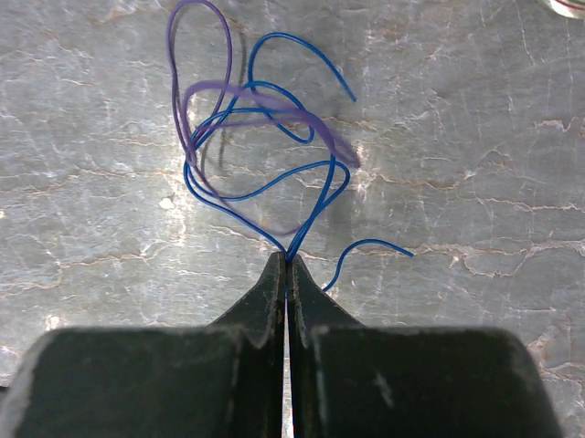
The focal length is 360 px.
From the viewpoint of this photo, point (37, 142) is 19 cm away.
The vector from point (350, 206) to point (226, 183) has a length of 7 cm.
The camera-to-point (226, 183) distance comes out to 19 cm.
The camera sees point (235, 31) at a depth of 17 cm.
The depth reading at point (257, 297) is 10 cm.
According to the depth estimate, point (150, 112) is 18 cm from the camera.
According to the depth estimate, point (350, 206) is 19 cm from the camera.
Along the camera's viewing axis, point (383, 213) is 19 cm out.
